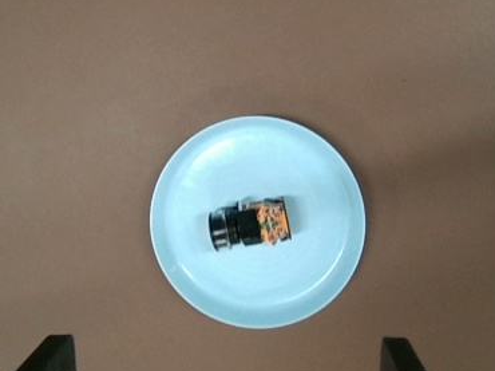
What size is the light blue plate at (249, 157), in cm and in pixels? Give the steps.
Physical size ≈ 18.4 cm
Edge pixels: (150, 222), (364, 222)
Apparent size = 364 - 150 = 214 px
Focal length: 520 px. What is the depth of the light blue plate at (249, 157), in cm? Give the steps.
Distance from the camera = focal length * physical size / apparent size = 520 * 18.4 / 214 = 44.7 cm
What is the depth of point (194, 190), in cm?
45.5
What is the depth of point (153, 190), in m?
0.47
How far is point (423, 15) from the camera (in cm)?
43.0
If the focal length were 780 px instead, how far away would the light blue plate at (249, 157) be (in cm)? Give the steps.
Distance from the camera = focal length * physical size / apparent size = 780 * 18.4 / 214 = 67.1 cm
